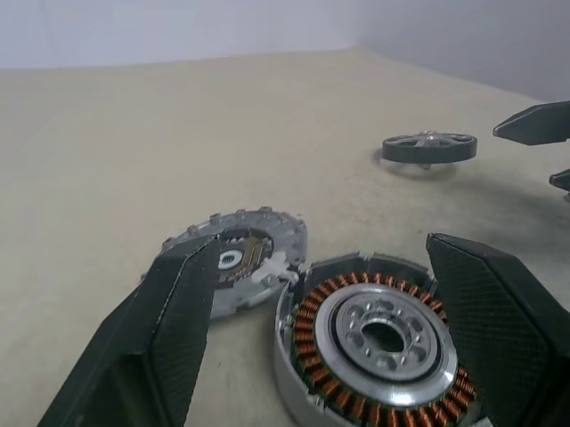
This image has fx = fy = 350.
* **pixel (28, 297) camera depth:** 17.4 cm
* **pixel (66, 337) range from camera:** 15.8 cm
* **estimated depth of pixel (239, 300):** 16.5 cm
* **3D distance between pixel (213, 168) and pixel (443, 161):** 19.8 cm
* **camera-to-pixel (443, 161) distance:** 30.3 cm
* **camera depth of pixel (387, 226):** 24.8 cm
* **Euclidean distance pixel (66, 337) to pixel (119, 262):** 5.1 cm
